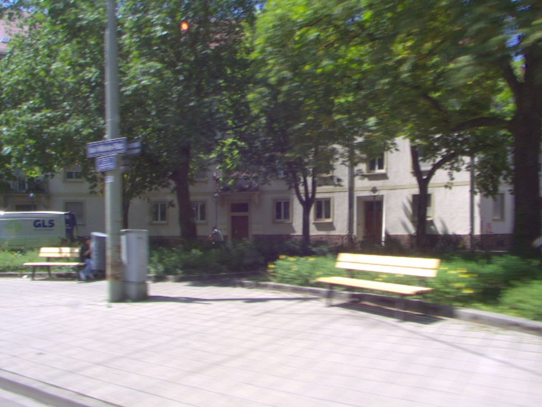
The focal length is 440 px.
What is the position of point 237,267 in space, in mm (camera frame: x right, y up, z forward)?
(-932, -1742, 12471)

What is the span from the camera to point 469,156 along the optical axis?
72.2 ft

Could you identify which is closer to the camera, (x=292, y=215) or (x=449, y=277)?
(x=449, y=277)

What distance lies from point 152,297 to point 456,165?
72.9 feet

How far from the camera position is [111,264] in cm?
864

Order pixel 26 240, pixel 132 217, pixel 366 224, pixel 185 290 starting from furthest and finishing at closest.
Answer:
pixel 132 217 → pixel 366 224 → pixel 26 240 → pixel 185 290

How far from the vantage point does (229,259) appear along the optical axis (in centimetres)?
1241

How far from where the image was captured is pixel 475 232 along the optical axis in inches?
1001

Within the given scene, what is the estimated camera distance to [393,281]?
741 cm

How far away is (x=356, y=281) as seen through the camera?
8176mm

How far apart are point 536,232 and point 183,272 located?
28.3 ft

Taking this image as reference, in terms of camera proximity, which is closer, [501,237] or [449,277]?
[449,277]

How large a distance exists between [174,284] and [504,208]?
916 inches

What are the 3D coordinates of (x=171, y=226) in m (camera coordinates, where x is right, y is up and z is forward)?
(-7.35, -1.67, 33.49)

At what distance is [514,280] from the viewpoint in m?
7.28

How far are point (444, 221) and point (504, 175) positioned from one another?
5.22 m

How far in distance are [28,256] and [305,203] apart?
16243 millimetres

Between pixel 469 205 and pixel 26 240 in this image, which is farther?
pixel 469 205

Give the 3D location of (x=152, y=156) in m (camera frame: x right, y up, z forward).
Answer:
(-4.72, 1.76, 18.31)

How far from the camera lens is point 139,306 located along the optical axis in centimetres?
830

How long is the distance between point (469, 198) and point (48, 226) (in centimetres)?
2290

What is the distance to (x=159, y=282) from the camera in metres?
11.4

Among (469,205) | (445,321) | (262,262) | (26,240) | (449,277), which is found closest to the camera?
(445,321)
